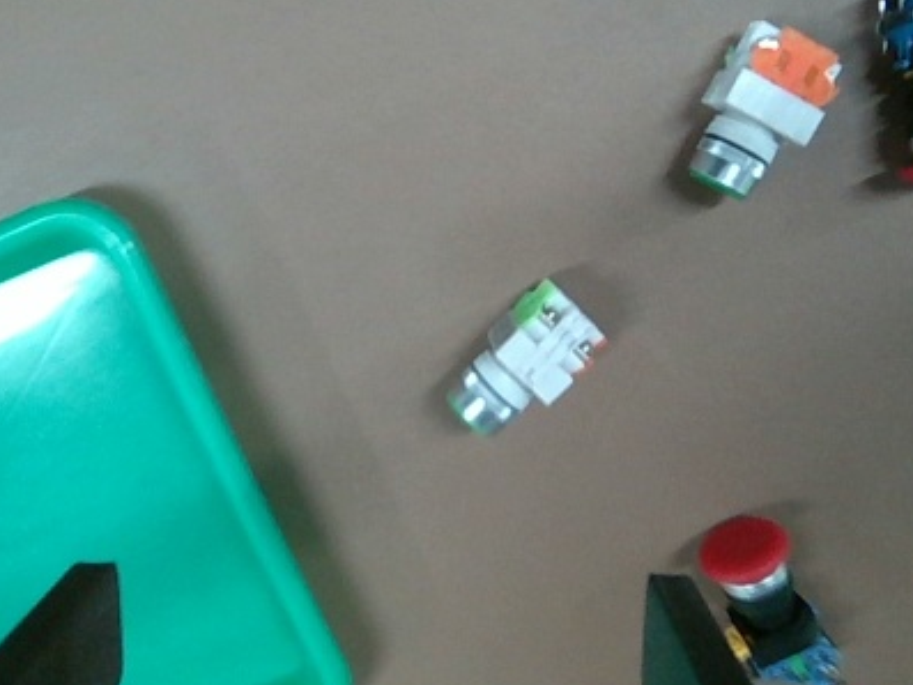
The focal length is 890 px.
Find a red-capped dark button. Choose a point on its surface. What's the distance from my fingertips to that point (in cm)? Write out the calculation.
Where the fingertips would meet: at (383, 625), depth ~ 16.4 cm
Red-capped dark button: at (746, 548), depth ~ 37.4 cm
Ahead = object depth - fingertip depth = 37.4 - 16.4 = 21.0 cm
Right of the fingertips ~ 14.0 cm
Down from the fingertips ~ 4.7 cm
Total distance = sqrt(ahead**2 + right**2 + down**2) = sqrt(21.0**2 + 14.0**2 + 4.7**2) = 25.7 cm
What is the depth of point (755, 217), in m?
0.367
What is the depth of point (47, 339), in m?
0.370
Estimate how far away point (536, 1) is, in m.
0.348
